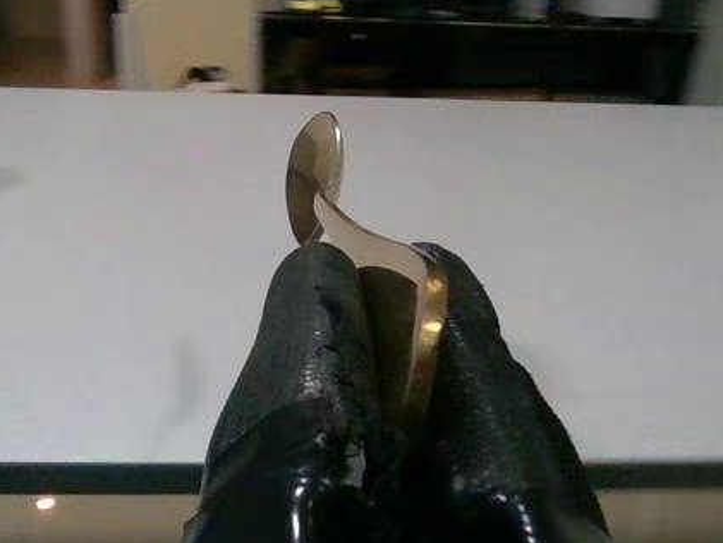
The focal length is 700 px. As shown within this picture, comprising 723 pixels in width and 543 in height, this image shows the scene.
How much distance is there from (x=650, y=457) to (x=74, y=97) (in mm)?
712

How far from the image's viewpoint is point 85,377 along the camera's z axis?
0.29 m

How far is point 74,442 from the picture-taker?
0.828 feet

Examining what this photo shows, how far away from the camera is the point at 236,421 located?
0.209 feet

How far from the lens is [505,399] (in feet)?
0.22

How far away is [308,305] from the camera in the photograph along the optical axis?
0.07m

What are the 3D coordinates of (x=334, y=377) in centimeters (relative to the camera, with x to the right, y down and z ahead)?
(-0.3, 1.0, 6.4)

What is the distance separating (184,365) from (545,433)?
25.2cm

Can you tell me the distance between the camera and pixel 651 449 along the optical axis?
0.939ft

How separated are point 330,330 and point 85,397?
0.24 metres

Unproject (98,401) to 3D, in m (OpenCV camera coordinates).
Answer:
(-0.105, 0.051, 0.273)

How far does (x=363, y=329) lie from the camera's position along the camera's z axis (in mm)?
73

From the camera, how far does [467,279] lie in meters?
0.08

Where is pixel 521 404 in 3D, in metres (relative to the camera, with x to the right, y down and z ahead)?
(0.015, 0.012, 0.067)

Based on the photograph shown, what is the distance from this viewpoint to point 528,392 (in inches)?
2.75
